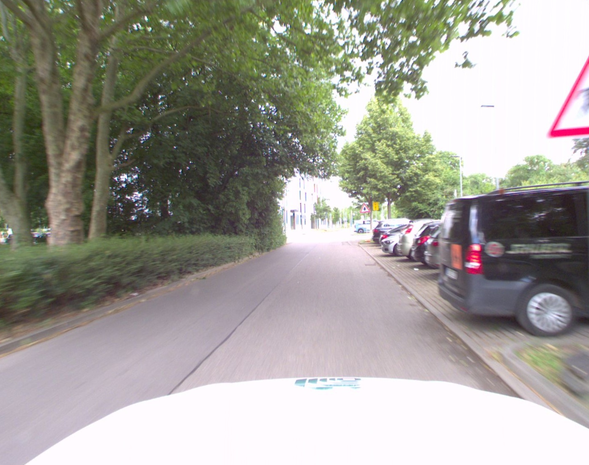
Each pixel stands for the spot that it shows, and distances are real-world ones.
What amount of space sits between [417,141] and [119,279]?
24577 millimetres

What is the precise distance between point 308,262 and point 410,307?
9314mm

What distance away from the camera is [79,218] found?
9.85 meters

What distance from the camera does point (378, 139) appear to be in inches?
1223

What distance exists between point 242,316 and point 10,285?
3.23m

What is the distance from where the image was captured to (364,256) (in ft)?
59.3

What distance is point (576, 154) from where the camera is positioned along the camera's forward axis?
1888 cm

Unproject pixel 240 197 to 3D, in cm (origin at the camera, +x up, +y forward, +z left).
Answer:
(147, 1751, 226)

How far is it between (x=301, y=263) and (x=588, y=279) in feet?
37.4

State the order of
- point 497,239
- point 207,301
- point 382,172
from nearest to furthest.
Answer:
point 497,239 → point 207,301 → point 382,172

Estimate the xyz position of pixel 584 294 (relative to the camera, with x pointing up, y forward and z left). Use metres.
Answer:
(-0.76, 4.85, -3.59)

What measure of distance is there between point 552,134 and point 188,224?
13.8 meters

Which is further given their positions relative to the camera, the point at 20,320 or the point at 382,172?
the point at 382,172

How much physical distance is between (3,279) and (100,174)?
8.01 m

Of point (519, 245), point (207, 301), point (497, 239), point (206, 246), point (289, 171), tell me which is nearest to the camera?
point (519, 245)

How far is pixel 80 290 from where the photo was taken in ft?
23.2

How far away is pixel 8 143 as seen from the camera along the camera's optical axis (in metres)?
15.5

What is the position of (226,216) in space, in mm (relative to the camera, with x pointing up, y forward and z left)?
(698, 17471, 2825)

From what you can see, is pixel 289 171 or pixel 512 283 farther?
pixel 289 171

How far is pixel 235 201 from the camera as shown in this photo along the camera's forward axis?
1669 cm

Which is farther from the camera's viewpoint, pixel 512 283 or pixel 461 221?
pixel 461 221

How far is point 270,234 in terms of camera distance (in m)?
22.3

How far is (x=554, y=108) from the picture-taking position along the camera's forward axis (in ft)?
10.3
